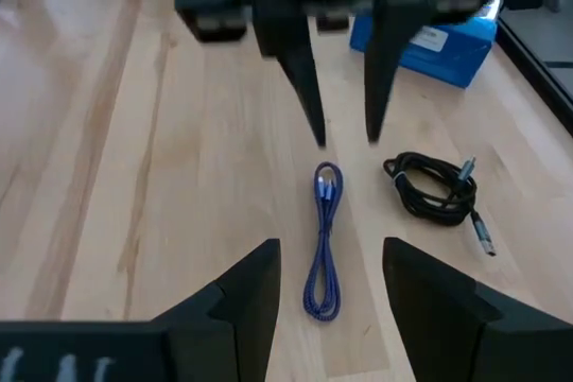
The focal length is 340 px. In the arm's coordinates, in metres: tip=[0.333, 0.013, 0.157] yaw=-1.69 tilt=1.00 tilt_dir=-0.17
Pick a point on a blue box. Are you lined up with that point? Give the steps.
Blue box: at (448, 49)
Where the gripper would land if it went straight down: (294, 357)
Error right in the image ≈ 0.184 m
Error up in the image ≈ 0.335 m
Image right, in the arm's axes = (cos(yaw), sin(yaw)) = (cos(-1.69), sin(-1.69)) = (-0.119, -0.993)
Image up, in the arm's axes = (-sin(yaw), cos(yaw)) = (0.993, -0.119)
Move = error right * image right + error up * image up = 0.184 * (-0.119, -0.993) + 0.335 * (0.993, -0.119) = (0.311, -0.223) m
Target = tip + move = (0.333, 0.013) + (0.311, -0.223) = (0.644, -0.210) m
Distance to move = sqrt(0.311^2 + (-0.223)^2) = 0.383 m
Lined up (within 0.02 m)? 0.383 >= 0.02, so no
